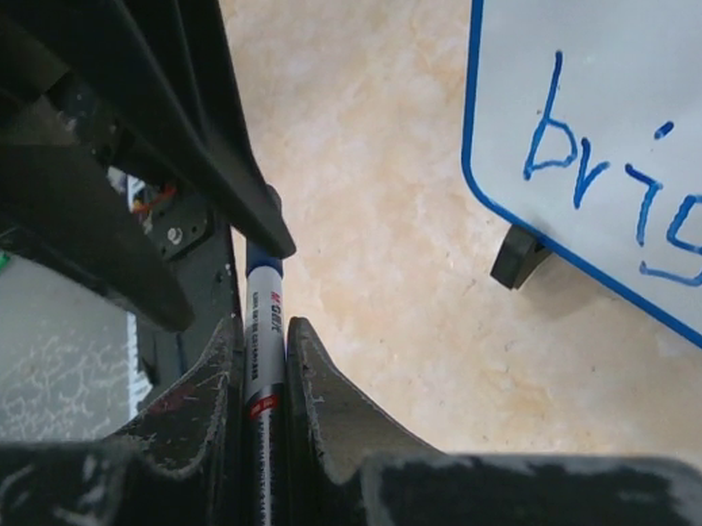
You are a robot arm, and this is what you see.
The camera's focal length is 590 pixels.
Query: Would the point at x=449, y=337 be more than 50 cm from the camera in this shot? (Y/N)
Result: N.
Query: Would the marker at x=263, y=345 be more than 8.2 cm from the camera in this shot? (Y/N)
Result: Y.
Query: Would the point at x=249, y=349 be more than 30 cm from the camera in this shot? (Y/N)
Result: N.
